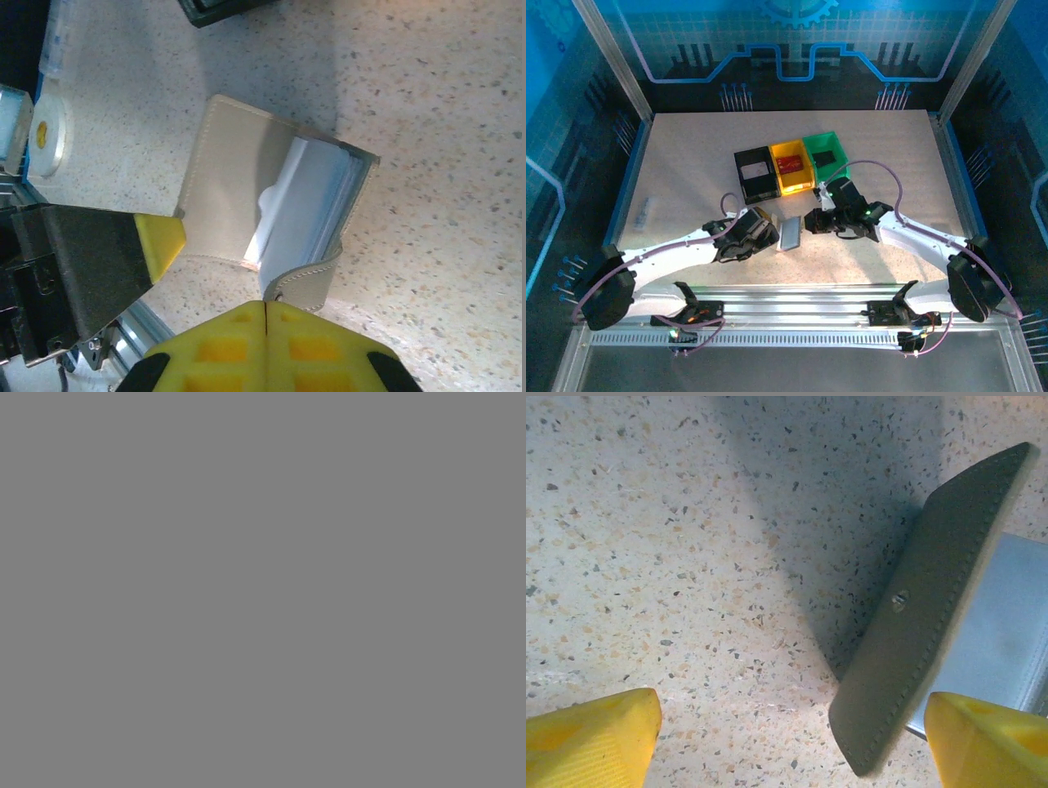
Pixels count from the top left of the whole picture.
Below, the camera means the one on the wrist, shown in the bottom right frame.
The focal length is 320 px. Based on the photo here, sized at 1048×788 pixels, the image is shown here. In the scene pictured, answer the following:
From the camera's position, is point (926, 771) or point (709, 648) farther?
point (926, 771)

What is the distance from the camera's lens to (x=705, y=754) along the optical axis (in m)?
0.14

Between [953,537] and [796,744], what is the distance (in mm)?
118

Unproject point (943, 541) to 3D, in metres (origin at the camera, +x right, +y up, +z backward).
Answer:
(0.060, 0.019, -0.121)

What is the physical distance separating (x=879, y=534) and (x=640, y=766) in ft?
0.43

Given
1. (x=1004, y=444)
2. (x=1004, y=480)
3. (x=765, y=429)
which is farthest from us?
(x=1004, y=444)

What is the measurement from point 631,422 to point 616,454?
0.01 m

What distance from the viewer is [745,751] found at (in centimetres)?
14.6

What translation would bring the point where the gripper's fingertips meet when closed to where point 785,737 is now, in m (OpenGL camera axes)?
(-0.002, -0.036, -0.060)

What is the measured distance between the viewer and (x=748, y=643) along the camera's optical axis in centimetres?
13.7

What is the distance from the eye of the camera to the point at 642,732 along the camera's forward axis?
8.4cm

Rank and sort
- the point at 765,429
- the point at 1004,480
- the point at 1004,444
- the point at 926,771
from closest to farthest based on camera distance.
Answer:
the point at 1004,480 → the point at 765,429 → the point at 1004,444 → the point at 926,771

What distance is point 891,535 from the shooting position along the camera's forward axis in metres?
0.15

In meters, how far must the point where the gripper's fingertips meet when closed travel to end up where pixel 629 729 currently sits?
0.04

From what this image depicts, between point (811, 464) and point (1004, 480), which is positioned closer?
point (1004, 480)

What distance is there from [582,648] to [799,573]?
0.291ft

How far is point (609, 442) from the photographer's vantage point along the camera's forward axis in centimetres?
10.7

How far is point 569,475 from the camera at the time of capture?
0.10 meters

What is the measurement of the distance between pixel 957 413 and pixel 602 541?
0.564ft

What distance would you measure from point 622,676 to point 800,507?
0.10 meters

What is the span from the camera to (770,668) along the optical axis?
143mm

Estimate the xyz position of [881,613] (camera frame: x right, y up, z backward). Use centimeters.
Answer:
(4.3, -1.0, -14.6)

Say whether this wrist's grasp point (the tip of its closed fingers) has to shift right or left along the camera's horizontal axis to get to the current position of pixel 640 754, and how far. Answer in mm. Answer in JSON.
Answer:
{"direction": "left", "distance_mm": 40}

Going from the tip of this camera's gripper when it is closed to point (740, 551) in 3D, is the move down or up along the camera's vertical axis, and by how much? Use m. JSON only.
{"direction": "up", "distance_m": 0.050}

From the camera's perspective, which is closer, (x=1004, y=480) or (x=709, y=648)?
(x=1004, y=480)

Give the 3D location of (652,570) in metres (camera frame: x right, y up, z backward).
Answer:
(-0.050, 0.008, -0.119)

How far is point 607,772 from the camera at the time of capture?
0.07 m
